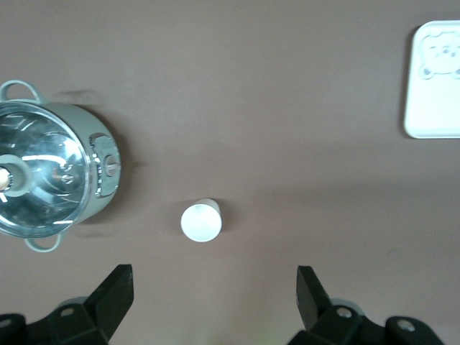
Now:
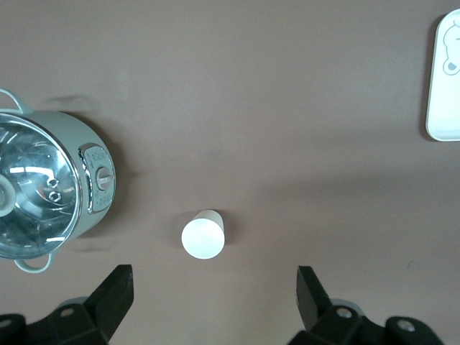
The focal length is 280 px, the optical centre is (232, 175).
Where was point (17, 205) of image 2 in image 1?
[28, 190]
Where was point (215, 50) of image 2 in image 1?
[215, 51]
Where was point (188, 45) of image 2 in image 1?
[191, 46]
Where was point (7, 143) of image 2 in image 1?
[21, 131]
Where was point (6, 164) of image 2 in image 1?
[18, 151]
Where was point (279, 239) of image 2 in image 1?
[271, 227]
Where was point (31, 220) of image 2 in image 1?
[40, 205]
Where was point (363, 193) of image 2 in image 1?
[348, 185]
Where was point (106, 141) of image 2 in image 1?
[113, 133]
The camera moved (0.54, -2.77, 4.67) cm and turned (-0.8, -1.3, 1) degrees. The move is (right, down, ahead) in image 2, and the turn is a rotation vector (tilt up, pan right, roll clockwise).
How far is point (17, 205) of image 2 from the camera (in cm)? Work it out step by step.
In image 1: (28, 190)
Lens distortion: small
Without the rotation = (28, 190) rotated by (0.8, 1.3, -1) degrees = (38, 189)
Parallax in x = 38 - 17 = 21 px
Pixels from centre = 38 - 232 = -194 px
Depth = (focal length * move right - pixels from centre * move ahead) / parallax = (280 * 0.54 - (-194) * 4.67) / 21 = (151.2 - (-905.98)) / 21 = 1057.18 / 21 = 50.3 cm
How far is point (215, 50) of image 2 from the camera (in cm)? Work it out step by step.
In image 1: (215, 51)
Lens distortion: small
Without the rotation = (215, 51) rotated by (0.8, 1.3, -1) degrees = (219, 47)
Parallax in x = 219 - 215 = 4 px, too small to triangulate
Depth ~ 50.9 cm
